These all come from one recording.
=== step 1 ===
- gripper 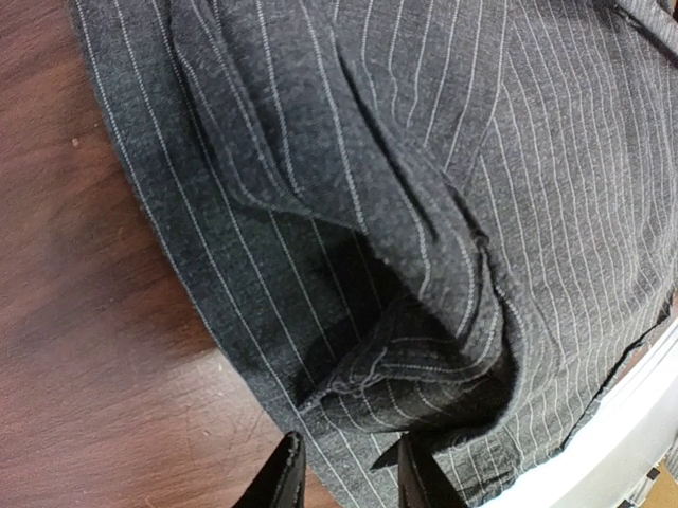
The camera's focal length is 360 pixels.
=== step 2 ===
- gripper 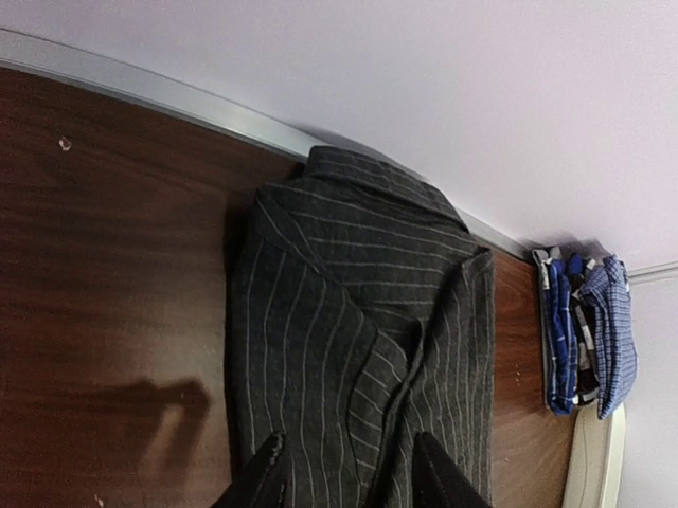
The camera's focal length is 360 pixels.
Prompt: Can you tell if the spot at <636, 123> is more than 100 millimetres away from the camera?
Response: yes

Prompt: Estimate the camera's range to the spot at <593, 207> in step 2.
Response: Depth: 344 millimetres.

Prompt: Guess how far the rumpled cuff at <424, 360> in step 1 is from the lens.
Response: It's roughly 90 millimetres from the lens.

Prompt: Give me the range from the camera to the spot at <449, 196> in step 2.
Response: That's 336 millimetres.

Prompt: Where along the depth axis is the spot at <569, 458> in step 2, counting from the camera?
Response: Roughly 498 millimetres from the viewpoint.

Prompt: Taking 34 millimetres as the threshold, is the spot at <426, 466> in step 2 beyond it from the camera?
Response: yes

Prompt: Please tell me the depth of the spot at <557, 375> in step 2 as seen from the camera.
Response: That's 406 millimetres.

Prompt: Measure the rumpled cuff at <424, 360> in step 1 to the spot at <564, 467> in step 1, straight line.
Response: Straight line: 294 millimetres.

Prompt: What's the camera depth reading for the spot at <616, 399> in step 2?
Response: Roughly 359 millimetres.

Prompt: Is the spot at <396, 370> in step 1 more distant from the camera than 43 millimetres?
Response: yes

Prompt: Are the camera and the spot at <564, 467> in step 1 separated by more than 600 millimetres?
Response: no

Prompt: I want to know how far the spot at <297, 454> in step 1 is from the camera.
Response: Close to 80 millimetres.

